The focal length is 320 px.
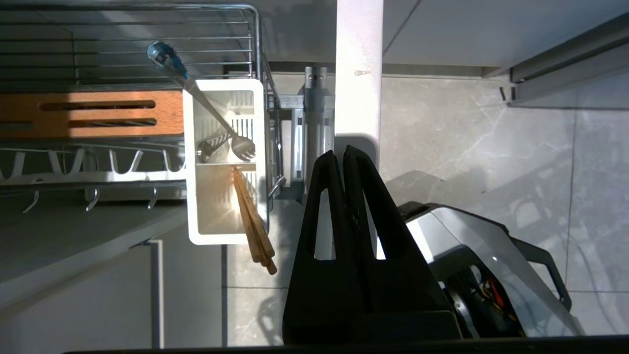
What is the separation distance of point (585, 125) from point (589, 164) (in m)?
0.116

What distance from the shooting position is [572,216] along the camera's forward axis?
0.925 metres

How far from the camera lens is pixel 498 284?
696 mm

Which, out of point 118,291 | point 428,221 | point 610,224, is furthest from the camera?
point 610,224

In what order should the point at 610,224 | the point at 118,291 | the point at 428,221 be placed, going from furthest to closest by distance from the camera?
1. the point at 610,224
2. the point at 428,221
3. the point at 118,291

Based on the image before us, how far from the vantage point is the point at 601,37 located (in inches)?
23.42

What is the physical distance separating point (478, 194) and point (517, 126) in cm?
21.9

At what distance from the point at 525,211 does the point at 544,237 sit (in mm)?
101

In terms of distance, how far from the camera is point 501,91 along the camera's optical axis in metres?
0.876

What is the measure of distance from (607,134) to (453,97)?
45.8cm

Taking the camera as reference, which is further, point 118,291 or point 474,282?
point 474,282

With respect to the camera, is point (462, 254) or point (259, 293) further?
point (259, 293)

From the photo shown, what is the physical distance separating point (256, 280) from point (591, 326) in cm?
103.1

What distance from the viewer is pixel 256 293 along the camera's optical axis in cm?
94.8

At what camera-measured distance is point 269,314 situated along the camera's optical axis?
37.89 inches

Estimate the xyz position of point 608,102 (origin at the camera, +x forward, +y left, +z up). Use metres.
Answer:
(0.818, -0.758, 0.206)

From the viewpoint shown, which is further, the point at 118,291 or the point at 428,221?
the point at 428,221

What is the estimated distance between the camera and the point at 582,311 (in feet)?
3.169

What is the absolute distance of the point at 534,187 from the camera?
2.990ft

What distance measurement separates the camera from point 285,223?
0.896 m

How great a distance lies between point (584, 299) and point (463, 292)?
20.27 inches

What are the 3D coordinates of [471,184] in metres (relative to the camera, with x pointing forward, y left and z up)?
(0.909, -0.445, -0.006)

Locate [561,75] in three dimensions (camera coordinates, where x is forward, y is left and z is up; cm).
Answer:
(71.0, -55.4, 23.8)
